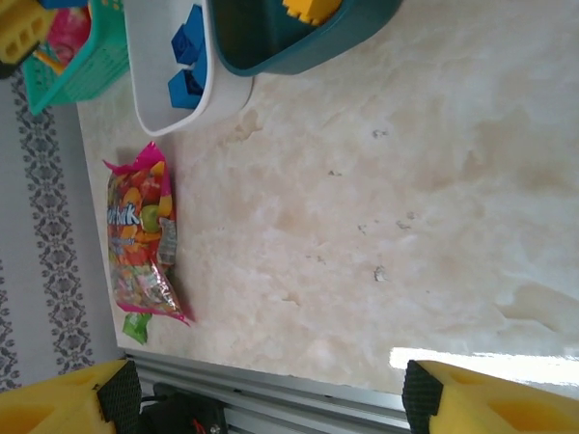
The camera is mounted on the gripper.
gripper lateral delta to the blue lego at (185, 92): 9.6 cm left.
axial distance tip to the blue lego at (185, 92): 39.3 cm.
